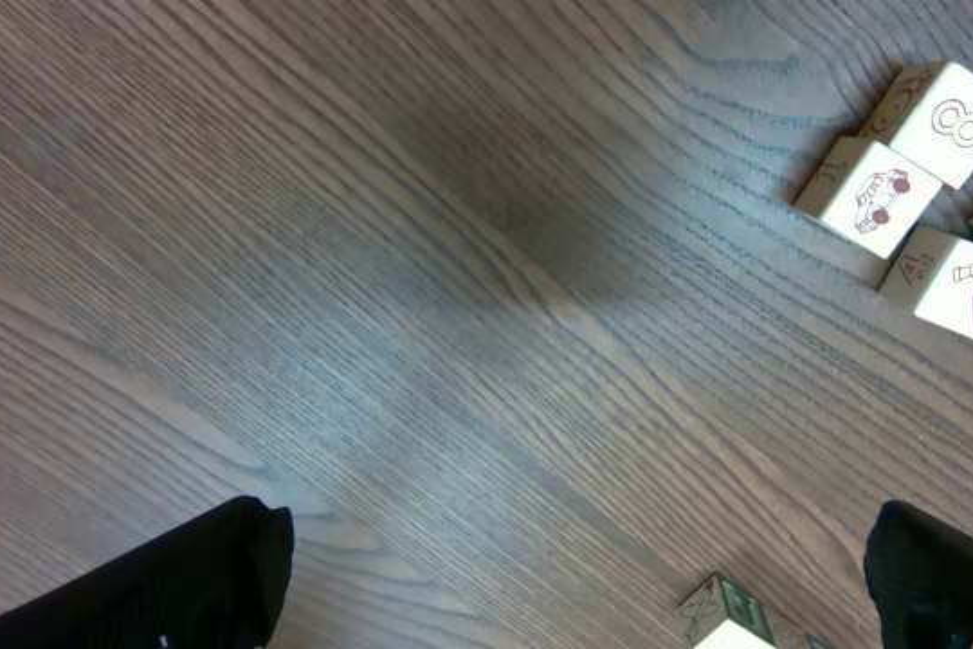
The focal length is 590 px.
1. Turn the image a quarter turn anticlockwise: which of the hammer cube at pixel x=955, y=280 or the pale cube at pixel x=943, y=116 is then nearer the right-hand edge?
The hammer cube.
2. Which side of centre, left or right, is the only one the pale cube at pixel x=943, y=116 is absent from?
Left.
3. Ranked by vertical place in the image, with rank 1 nearest the top edge, which of the hammer cube at pixel x=955, y=280 or the pale cube at pixel x=943, y=116 has the lower-numbered rank?
The pale cube.
